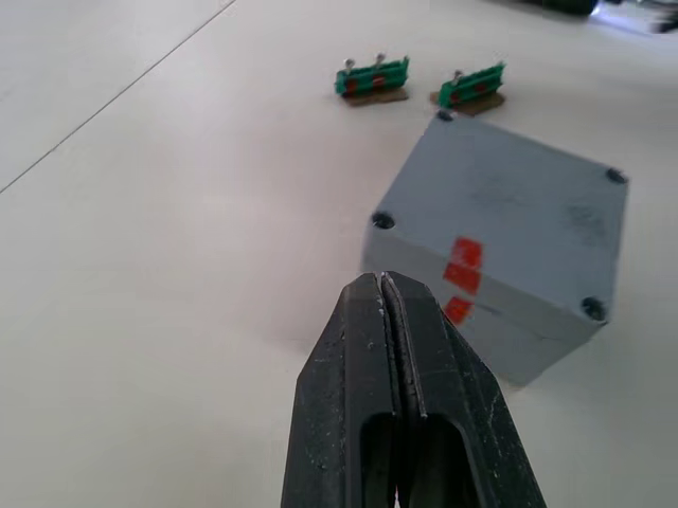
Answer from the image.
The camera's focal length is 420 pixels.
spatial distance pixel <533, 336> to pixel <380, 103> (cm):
19
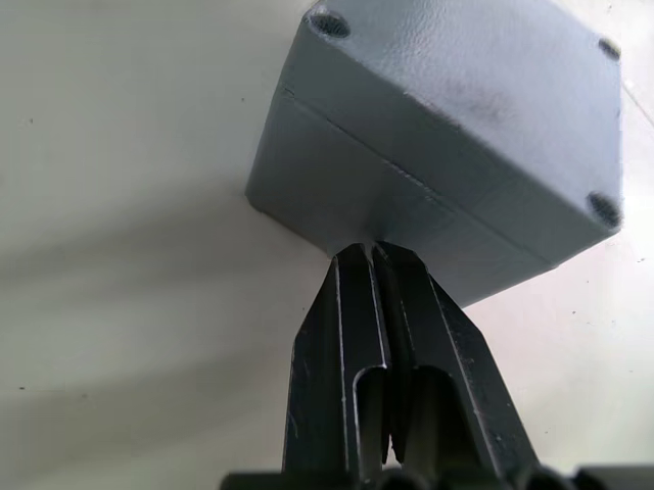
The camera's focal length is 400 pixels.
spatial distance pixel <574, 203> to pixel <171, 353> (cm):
9
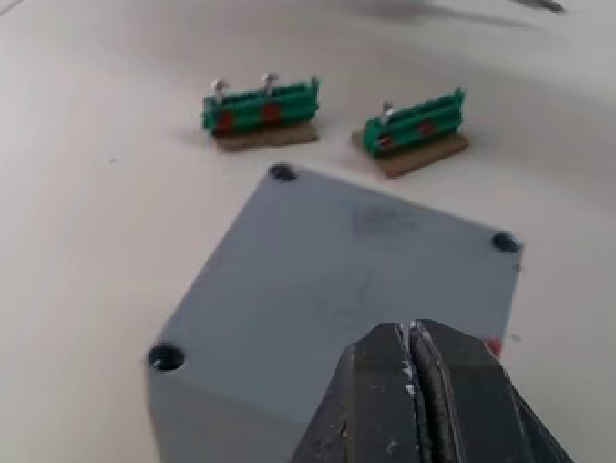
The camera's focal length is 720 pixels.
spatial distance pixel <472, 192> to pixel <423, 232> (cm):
11
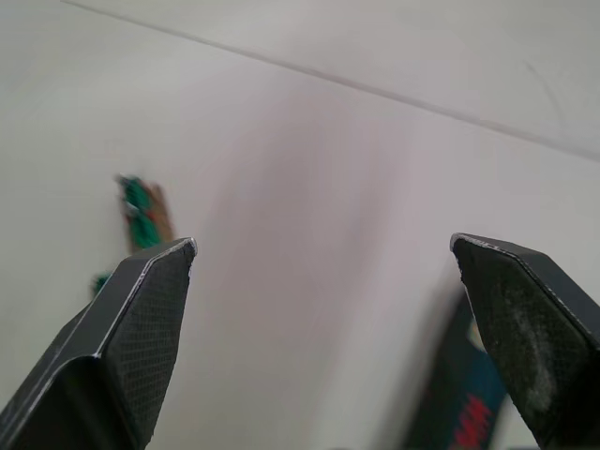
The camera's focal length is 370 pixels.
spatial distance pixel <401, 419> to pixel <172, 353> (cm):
14
